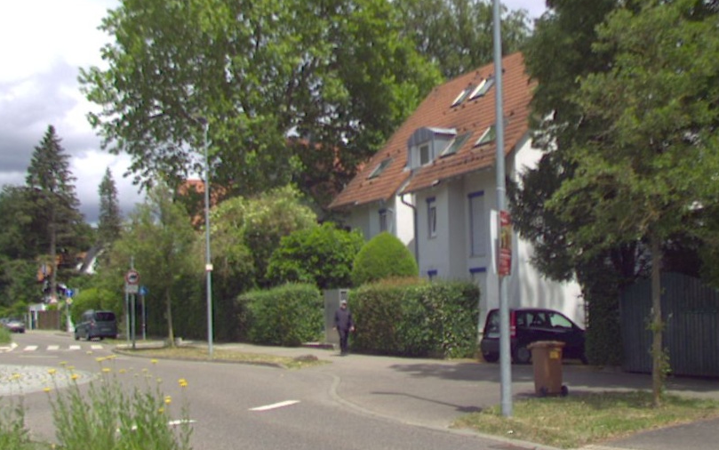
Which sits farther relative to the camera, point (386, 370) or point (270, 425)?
point (386, 370)

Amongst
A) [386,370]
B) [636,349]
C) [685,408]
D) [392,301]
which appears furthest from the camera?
[392,301]

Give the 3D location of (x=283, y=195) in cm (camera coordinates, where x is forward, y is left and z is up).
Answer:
(3955, 334, 124)

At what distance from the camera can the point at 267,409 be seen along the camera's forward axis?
1360 centimetres

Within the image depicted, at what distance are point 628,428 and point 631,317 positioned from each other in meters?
8.64

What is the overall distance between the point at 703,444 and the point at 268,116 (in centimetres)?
3513

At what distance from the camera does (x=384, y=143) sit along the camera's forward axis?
46.8 metres

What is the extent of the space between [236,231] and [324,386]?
22.4m

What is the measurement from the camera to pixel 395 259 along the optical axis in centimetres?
2907

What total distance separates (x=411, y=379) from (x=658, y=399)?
7.13 meters

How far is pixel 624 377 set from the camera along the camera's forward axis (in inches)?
717

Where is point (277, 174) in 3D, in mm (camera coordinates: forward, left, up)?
(48877, 4498, 2646)

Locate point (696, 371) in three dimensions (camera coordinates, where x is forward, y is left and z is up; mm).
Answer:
(17399, -6636, -2808)

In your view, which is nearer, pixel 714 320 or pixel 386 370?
pixel 714 320

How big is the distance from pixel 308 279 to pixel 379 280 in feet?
22.6

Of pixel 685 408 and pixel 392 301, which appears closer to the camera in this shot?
pixel 685 408

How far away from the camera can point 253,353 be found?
1290 inches

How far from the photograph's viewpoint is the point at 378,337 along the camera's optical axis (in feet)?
90.6

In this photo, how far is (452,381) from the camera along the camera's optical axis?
18.3 m

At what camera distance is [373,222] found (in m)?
37.7

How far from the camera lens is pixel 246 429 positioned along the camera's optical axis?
11.0 metres

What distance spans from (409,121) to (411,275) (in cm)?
1503

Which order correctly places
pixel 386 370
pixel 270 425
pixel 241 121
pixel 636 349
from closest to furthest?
1. pixel 270 425
2. pixel 636 349
3. pixel 386 370
4. pixel 241 121
